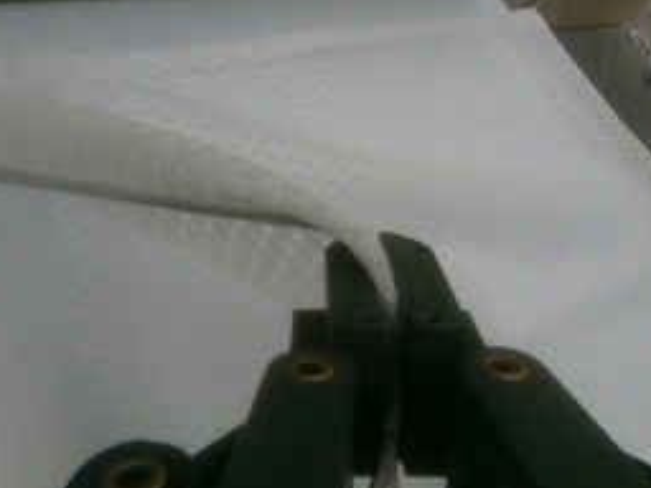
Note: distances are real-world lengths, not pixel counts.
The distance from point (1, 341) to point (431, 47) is 27.8 cm.
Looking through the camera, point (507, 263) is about 27.4 cm away.
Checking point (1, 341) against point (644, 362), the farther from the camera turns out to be point (644, 362).
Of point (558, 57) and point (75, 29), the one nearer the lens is point (75, 29).
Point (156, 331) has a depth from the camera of 19.7 cm.
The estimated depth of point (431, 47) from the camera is 33.7 cm.
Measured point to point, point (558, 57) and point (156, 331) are 33.1 cm apart.
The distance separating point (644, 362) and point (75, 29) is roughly 31.9 cm.
